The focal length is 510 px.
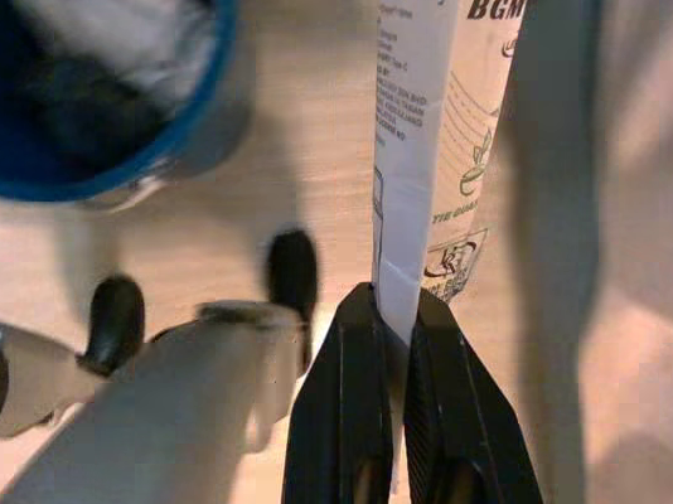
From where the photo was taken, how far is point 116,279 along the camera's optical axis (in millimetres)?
654

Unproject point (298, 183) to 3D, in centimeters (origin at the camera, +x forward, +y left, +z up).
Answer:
(63.3, 4.9, 8.6)

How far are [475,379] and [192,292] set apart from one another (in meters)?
0.610

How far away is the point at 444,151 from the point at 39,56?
1.906 ft

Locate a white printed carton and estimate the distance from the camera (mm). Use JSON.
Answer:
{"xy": [437, 90], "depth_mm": 69}

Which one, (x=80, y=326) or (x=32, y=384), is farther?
(x=80, y=326)

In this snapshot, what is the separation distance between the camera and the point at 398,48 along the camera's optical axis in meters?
0.070

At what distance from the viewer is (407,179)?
0.250ft

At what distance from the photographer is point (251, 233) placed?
2.105 feet

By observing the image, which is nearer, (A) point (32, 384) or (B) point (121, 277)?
(A) point (32, 384)

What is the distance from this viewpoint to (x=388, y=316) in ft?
0.285

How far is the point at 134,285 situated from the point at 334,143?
315mm

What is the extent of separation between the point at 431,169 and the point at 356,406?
3.5 centimetres

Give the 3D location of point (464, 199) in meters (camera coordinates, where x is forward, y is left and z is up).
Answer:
(0.090, -0.023, 0.009)

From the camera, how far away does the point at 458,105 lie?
0.073 m

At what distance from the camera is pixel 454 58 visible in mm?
69

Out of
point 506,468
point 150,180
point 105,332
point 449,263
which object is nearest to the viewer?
point 506,468

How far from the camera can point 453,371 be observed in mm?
76
